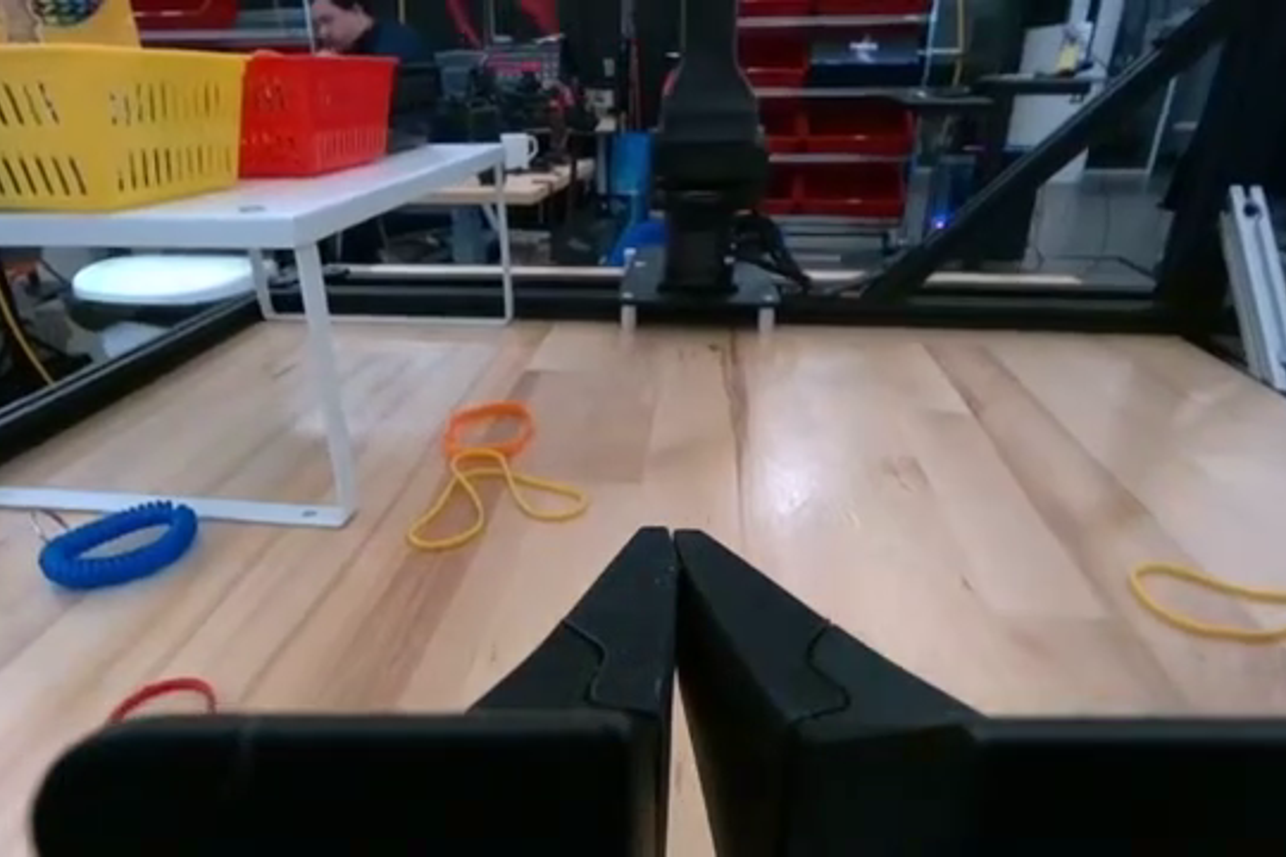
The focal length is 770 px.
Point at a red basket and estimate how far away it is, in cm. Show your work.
Pixel: (853, 127)
Edges: (806, 124), (913, 129)
Apparent size = √((913 − 806)² + (129 − 124)²) = 107 px
True size ≈ 49.0 cm
Depth = focal length × true size ÷ apparent size = 770 × 49.0 ÷ 107 = 352.6 cm
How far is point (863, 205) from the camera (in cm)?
371.8
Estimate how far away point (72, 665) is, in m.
0.27
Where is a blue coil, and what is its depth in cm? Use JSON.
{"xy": [82, 572], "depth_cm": 30.3}
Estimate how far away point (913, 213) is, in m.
3.55
